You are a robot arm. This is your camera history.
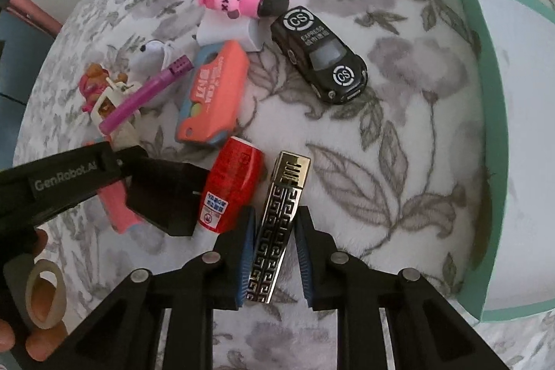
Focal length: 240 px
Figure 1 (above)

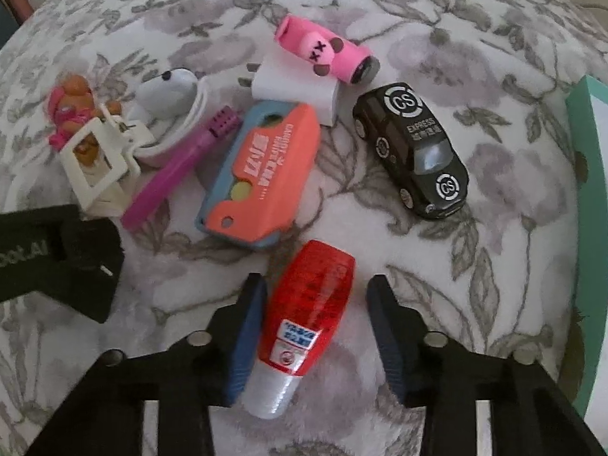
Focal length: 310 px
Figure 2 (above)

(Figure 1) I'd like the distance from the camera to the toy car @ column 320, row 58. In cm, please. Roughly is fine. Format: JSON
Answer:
{"estimate_cm": 12}
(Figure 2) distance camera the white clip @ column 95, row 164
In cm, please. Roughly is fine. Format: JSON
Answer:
{"estimate_cm": 15}
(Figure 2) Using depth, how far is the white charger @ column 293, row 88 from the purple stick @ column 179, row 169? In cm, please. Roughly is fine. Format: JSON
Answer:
{"estimate_cm": 7}
